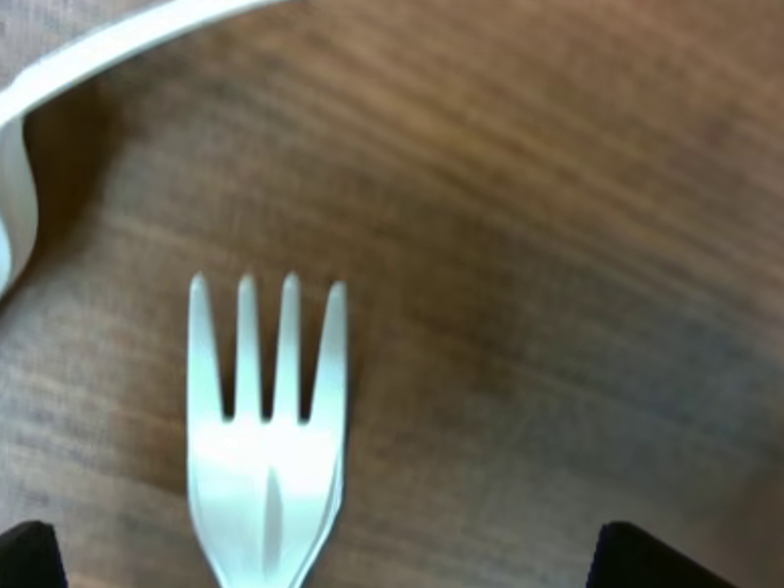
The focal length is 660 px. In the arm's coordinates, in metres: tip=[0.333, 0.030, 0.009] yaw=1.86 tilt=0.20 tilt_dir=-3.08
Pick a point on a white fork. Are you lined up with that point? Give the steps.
White fork: pixel (265, 463)
Spot straight below the gripper: (322, 489)
Error right in the image ≈ -0.010 m
Error up in the image ≈ 0.005 m
Image right, in the arm's axes = (cos(yaw), sin(yaw)) = (cos(1.86), sin(1.86)) = (-0.285, 0.958)
Image up, in the arm's axes = (-sin(yaw), cos(yaw)) = (-0.958, -0.285)
Move = error right * image right + error up * image up = -0.010 * (-0.285, 0.958) + 0.005 * (-0.958, -0.285) = (-0.002, -0.011) m
Target = tip + move = (0.333, 0.030) + (-0.002, -0.011) = (0.331, 0.019) m
Length of the move = sqrt((-0.002)^2 + (-0.011)^2) = 0.011 m
Lined up (within 0.02 m)? 0.011 < 0.02, so yes
